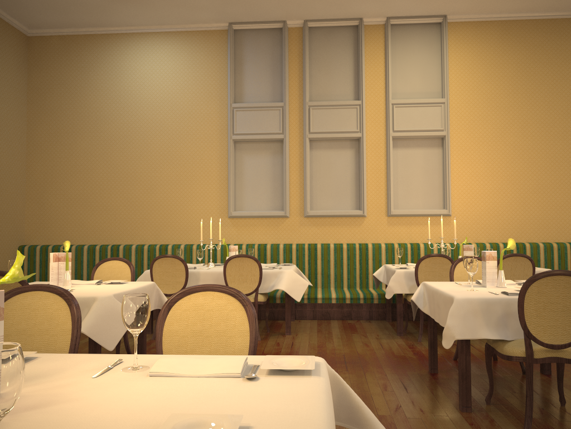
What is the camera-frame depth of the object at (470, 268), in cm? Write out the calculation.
Opposite edges: (462, 258), (472, 284)
Physical size parallel to the image plane ~ 22.6 cm
Apparent size = sqrt((472 - 462)**2 + (284 - 258)**2) = 28 px
Focal length ~ 490 px
Depth = focal length * physical size / apparent size = 490 * 22.6 / 28 = 395.5 cm
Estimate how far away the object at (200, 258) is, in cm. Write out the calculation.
Opposite edges: (199, 249), (199, 268)
Physical size parallel to the image plane ~ 23.3 cm
Apparent size = 268 - 249 = 19 px
Depth = focal length * physical size / apparent size = 490 * 23.3 / 19 = 600.9 cm
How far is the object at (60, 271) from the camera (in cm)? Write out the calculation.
Opposite edges: (60, 252), (60, 286)
Physical size parallel to the image plane ~ 28.3 cm
Apparent size = 286 - 252 = 34 px
Depth = focal length * physical size / apparent size = 490 * 28.3 / 34 = 407.9 cm
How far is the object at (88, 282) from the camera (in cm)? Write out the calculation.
Opposite edges: (71, 282), (103, 282)
Physical size parallel to the image plane ~ 27.3 cm
Apparent size = 103 - 71 = 32 px
Depth = focal length * physical size / apparent size = 490 * 27.3 / 32 = 418.0 cm
